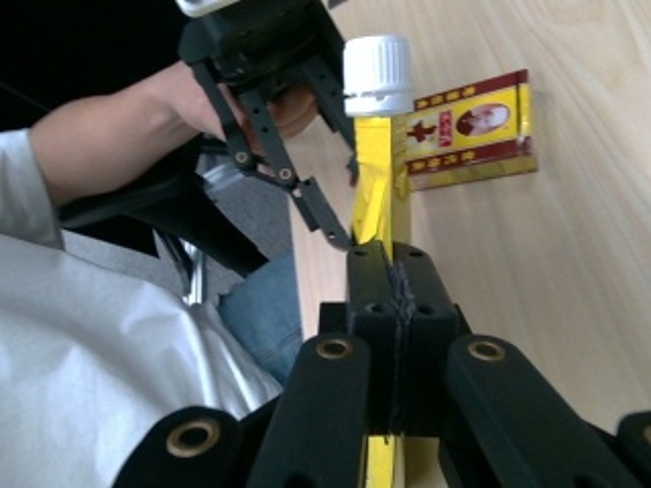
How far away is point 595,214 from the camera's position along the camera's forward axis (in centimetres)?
23.4

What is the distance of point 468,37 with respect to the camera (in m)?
0.326

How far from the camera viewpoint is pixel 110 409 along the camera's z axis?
0.348 metres

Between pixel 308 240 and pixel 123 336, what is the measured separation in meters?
0.203

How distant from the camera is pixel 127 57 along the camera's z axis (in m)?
1.150

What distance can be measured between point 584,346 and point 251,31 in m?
0.223

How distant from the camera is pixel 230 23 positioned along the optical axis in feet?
0.648

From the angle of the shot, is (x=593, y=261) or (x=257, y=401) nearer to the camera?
(x=593, y=261)

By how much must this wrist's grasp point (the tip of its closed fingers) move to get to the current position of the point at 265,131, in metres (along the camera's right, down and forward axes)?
(-0.042, -0.064, 0.105)

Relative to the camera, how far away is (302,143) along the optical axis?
391mm

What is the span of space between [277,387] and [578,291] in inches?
11.41

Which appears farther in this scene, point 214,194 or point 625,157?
point 214,194

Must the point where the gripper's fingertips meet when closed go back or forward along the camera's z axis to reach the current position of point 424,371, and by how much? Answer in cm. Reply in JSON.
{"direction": "back", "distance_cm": 3.1}

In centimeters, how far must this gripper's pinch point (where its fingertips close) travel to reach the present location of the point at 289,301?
33.2

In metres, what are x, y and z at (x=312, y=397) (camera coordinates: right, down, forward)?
(-0.002, 0.021, 0.061)

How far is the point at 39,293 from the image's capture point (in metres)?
0.392

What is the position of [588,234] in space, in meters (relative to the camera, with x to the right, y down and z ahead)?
(0.142, -0.005, 0.232)

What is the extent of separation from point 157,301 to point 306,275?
0.619ft

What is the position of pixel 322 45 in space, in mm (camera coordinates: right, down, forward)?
(-1, -101, 224)

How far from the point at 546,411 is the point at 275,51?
205mm

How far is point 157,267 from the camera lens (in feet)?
4.609

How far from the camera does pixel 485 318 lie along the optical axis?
250 millimetres

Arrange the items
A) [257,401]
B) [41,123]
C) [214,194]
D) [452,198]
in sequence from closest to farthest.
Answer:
[452,198] → [257,401] → [41,123] → [214,194]

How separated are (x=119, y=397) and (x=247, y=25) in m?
0.299

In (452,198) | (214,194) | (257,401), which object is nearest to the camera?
(452,198)

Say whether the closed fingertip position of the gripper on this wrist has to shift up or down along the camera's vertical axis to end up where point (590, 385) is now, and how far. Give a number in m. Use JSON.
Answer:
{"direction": "down", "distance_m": 0.060}

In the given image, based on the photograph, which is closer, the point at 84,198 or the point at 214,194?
the point at 84,198
